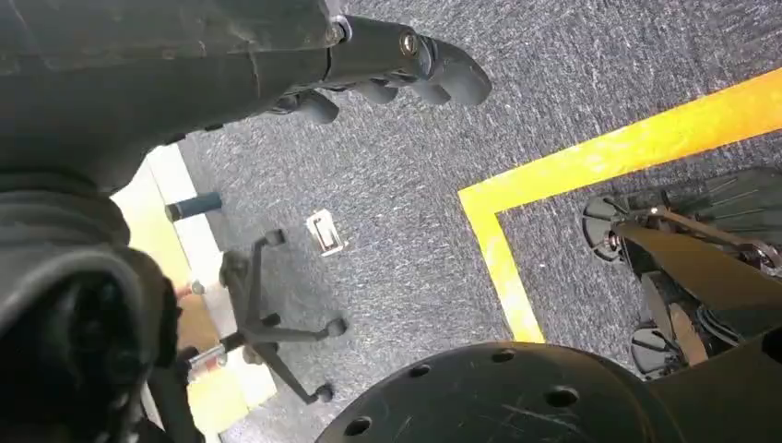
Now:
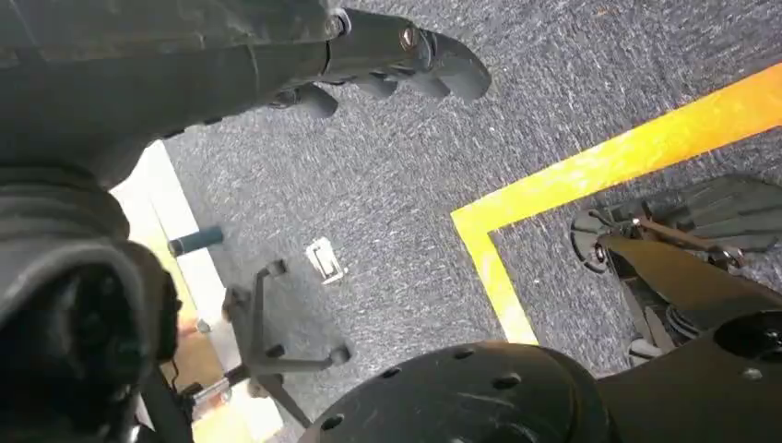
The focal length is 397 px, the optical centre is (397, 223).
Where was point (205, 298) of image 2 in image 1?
[201, 262]
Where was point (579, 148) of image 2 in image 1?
[599, 131]
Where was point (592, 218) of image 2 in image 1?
[606, 204]
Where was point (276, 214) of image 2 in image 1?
[276, 183]
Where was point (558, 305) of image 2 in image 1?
[562, 291]
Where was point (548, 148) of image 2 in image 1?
[565, 129]
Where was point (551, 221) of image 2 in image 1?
[563, 206]
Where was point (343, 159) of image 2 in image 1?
[349, 130]
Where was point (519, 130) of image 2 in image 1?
[537, 109]
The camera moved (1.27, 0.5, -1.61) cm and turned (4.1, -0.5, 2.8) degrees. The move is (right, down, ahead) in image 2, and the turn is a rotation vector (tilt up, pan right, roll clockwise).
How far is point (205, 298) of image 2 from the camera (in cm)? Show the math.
In image 1: (201, 262)
Lens distortion: small
With the camera's turn undone = (201, 262) rotated by (-4.1, 0.5, -2.8) degrees = (206, 300)
Parallax in y = 300 - 298 = 2 px, too small to triangulate
Depth by eye ≈ 96.4 cm
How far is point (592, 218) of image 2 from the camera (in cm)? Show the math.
In image 1: (606, 204)
Lens distortion: small
With the camera's turn undone = (606, 204) rotated by (-4.1, 0.5, -2.8) degrees = (610, 222)
Parallax in x = 610 - 592 = 18 px
Pixels from centre = 610 - 397 = 213 px
Depth = (focal length × move right - pixels from centre × move ahead) / parallax = (397 × 1.27 - 213 × (-1.61)) / 18 = (504.19 - (-342.93)) / 18 = 847.12 / 18 = 47.1 cm
